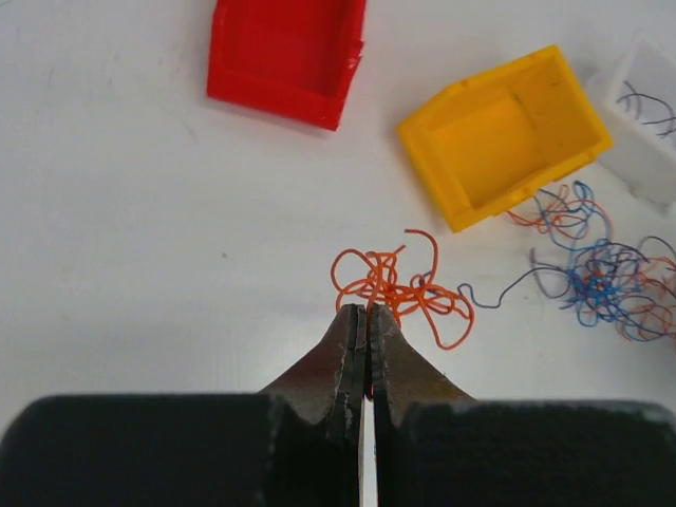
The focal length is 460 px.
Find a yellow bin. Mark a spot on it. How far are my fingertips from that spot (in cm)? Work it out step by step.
Where the fingertips would meet: at (365, 316), depth ≈ 14.9 cm
Yellow bin: at (507, 131), depth ≈ 50.8 cm
Forward = object depth - fingertip depth = 50.8 - 14.9 = 35.9 cm
Right of the fingertips ≈ 15.5 cm
Down from the fingertips ≈ -16.3 cm
Total distance = √(forward² + right² + down²) = √(35.9² + 15.5² + (-16.3)²) = 42.4 cm
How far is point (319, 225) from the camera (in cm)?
43.5
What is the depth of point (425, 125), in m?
0.432
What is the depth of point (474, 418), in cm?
3.2
